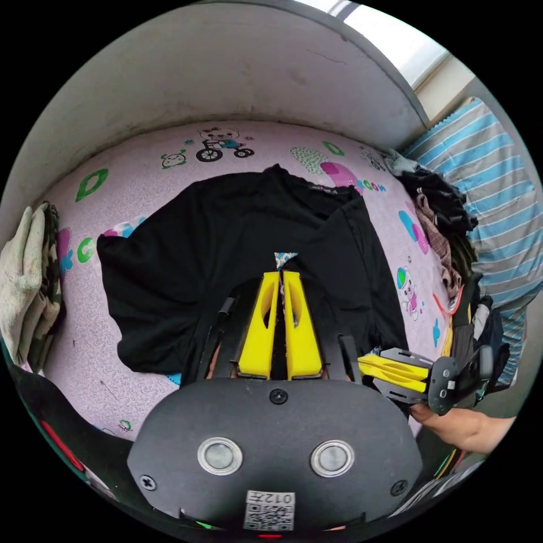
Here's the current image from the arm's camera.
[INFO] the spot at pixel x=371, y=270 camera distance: 28.4 centimeters
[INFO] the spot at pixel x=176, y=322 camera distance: 16.4 centimeters
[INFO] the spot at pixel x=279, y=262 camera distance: 23.4 centimeters
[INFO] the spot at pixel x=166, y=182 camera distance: 21.9 centimeters
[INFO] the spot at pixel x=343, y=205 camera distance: 31.5 centimeters
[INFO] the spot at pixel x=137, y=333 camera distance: 14.2 centimeters
